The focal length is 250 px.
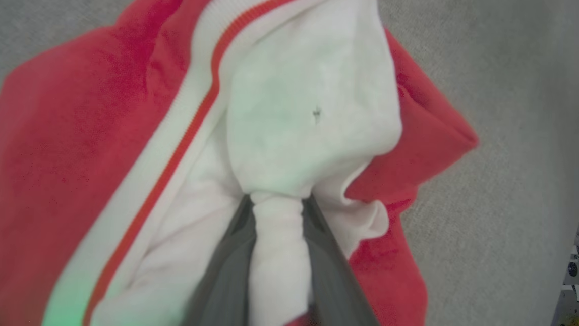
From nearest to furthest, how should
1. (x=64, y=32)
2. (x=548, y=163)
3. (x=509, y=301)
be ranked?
(x=64, y=32), (x=509, y=301), (x=548, y=163)

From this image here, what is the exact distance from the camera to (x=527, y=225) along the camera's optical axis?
0.162 metres

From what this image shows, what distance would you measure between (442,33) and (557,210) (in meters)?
0.155

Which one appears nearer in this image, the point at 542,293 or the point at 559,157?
the point at 542,293

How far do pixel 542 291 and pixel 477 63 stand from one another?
0.538 feet

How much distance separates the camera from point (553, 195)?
6.91 inches

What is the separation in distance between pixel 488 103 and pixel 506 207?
2.94 inches

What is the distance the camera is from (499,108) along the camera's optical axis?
179 millimetres

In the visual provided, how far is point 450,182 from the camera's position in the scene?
149mm

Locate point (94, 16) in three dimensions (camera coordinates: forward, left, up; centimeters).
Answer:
(11.9, 9.7, 7.3)

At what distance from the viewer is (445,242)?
0.452 ft

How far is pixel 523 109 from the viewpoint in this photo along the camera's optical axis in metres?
0.186

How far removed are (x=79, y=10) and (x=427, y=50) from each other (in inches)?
8.17

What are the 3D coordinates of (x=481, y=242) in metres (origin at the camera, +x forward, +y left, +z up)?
(0.147, -0.117, -0.048)

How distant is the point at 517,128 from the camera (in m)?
0.180

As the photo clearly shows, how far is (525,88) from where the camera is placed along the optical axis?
191 millimetres

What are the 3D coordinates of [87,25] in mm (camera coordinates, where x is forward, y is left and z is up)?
(117, 99, 68)

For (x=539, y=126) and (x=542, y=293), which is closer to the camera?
(x=542, y=293)

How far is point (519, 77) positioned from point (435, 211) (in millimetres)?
144

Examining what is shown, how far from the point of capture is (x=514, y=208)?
0.532 ft

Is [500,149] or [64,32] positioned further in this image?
[500,149]

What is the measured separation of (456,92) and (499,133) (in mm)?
44

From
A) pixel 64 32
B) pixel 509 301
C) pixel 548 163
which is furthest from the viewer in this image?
pixel 548 163
